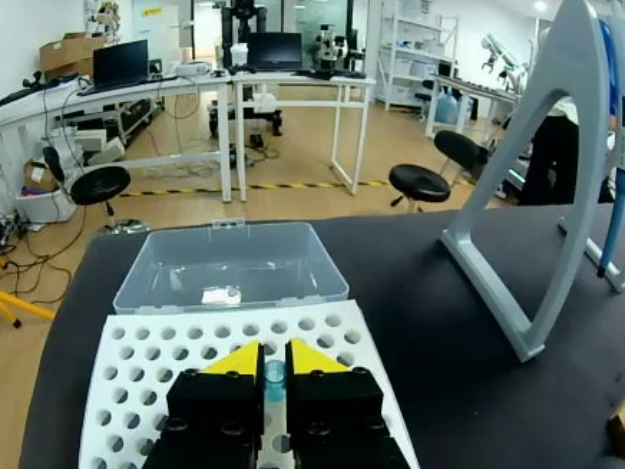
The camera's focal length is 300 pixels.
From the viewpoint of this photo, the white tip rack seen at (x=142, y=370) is 10.7 centimeters away.
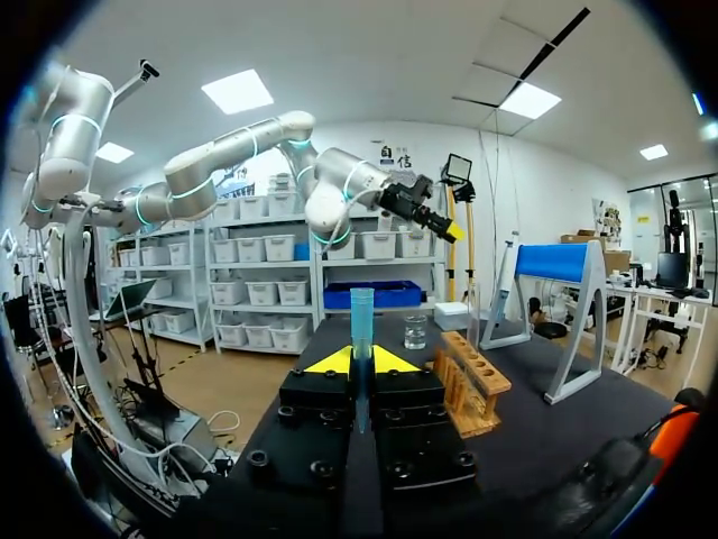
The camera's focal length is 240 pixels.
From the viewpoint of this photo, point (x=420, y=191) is 48.5 centimeters away.
